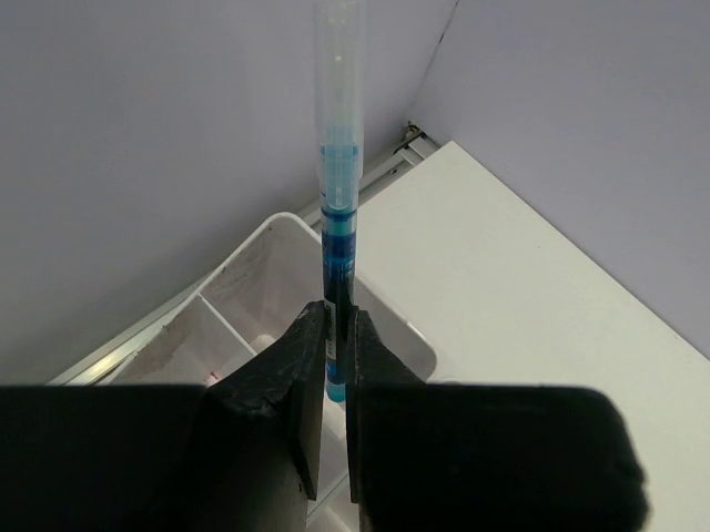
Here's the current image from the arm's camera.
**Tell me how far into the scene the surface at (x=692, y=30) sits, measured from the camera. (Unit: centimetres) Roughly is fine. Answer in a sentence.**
Seen from the camera, the surface at (x=692, y=30) lies at a depth of 27 centimetres.

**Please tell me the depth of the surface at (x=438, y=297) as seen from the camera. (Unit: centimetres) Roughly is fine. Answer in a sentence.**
The surface at (x=438, y=297) appears at a camera distance of 35 centimetres.

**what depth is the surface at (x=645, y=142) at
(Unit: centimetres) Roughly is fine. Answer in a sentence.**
Looking through the camera, the surface at (x=645, y=142) is about 33 centimetres away.

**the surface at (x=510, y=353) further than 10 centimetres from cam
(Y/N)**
Y

